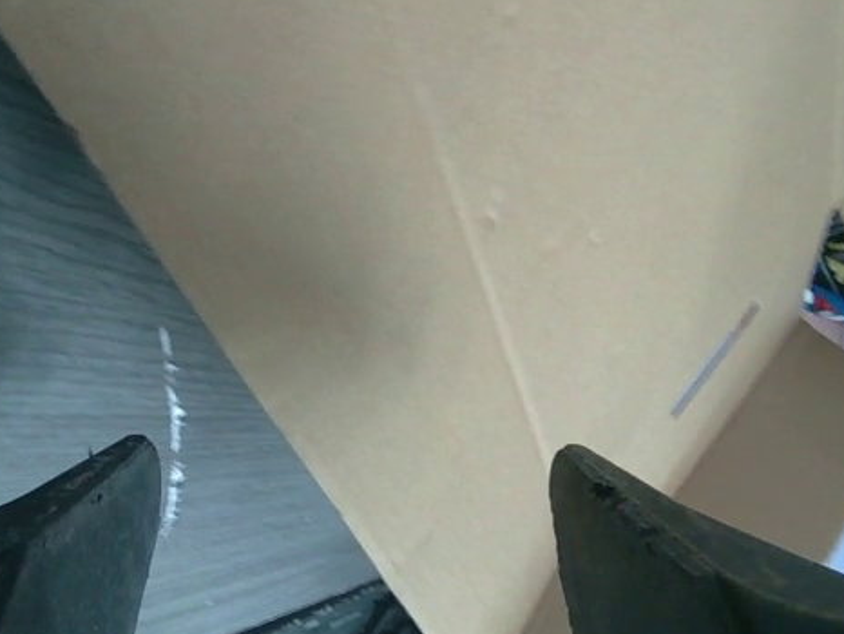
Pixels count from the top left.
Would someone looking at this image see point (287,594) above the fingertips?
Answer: No
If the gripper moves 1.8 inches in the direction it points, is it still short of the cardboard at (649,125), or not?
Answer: Yes
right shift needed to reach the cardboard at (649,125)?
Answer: Yes
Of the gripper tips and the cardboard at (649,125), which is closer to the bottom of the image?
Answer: The gripper tips
